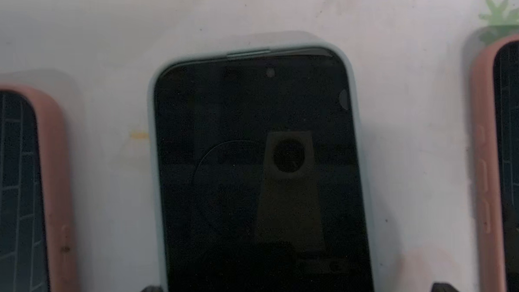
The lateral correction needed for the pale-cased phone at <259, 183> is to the left.
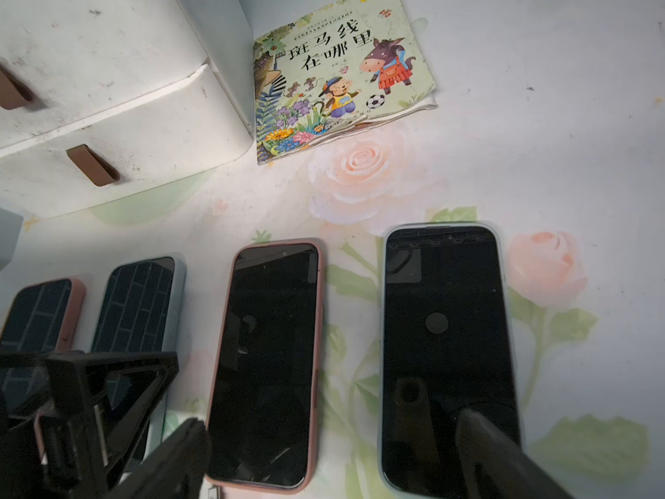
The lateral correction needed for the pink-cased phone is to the left.
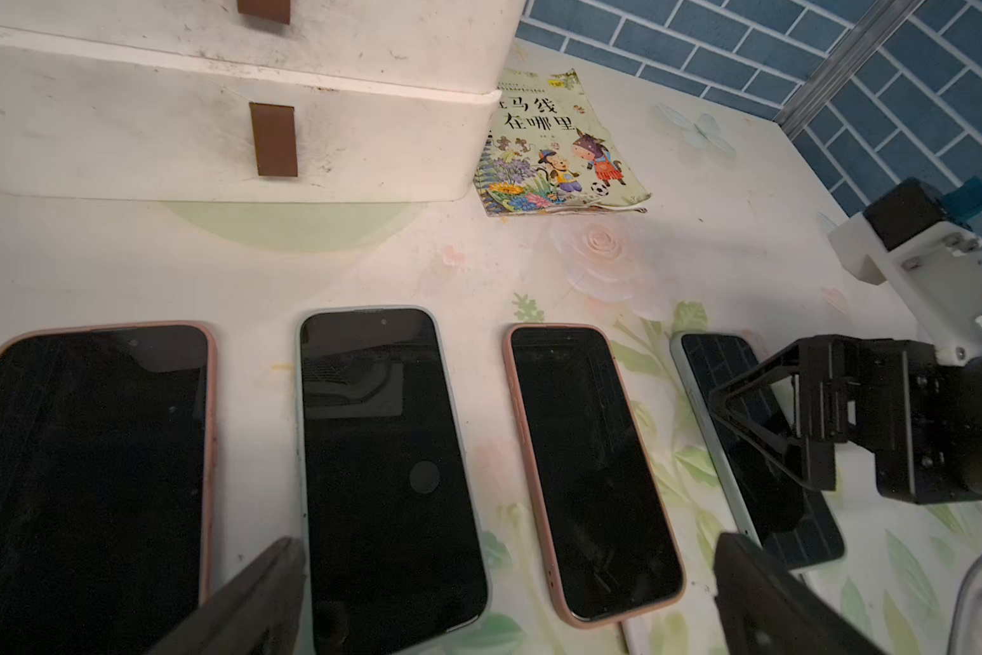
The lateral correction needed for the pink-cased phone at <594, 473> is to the right.
